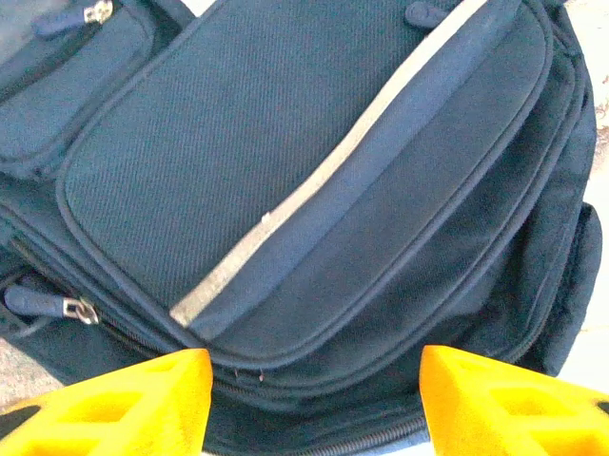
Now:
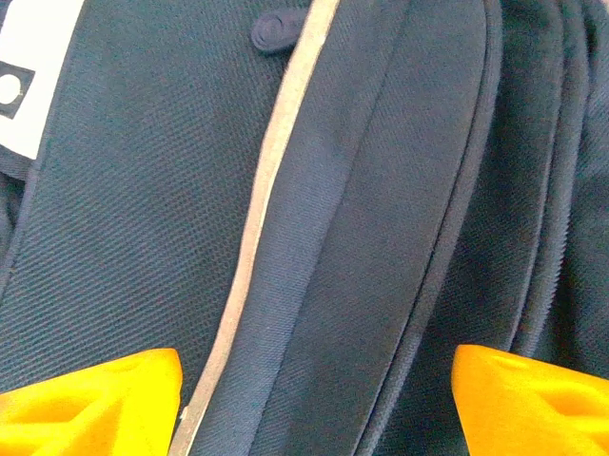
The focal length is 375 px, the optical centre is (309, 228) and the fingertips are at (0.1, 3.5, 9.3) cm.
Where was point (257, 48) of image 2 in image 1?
[405, 18]
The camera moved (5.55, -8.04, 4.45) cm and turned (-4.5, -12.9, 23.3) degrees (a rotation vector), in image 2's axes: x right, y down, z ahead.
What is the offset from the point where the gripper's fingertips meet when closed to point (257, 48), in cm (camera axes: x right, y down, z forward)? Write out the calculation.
Match in image 1: (405, 18)
Lens distortion: small
Corrected for the turn = (405, 18) rotated by (4.5, 12.9, -23.3) degrees = (395, -78)
Disparity in x = 395 - 257 = 138 px
Pixels from centre = 395 - 309 = 86 px
Depth = (focal length × move right - pixels from centre × move ahead) / disparity = (375 × 5.55 - 86 × 4.45) / 138 = (2081.25 - 382.7) / 138 = 1698.55 / 138 = 12.3 cm
Right of the camera = (x - centre x) × depth / focal length = (257 - 309) × 12.3 / 375 = -1.7 cm
Down from the camera = (y - centre y) × depth / focal length = (48 - 228) × 12.3 / 375 = -5.9 cm
Offset = (right, down, depth) - fingertips = (-1.7, -5.9, 12.3) - (0.1, 3.5, 9.3) = (-1.8, -9.4, 3.0) cm
Between the fingers? no
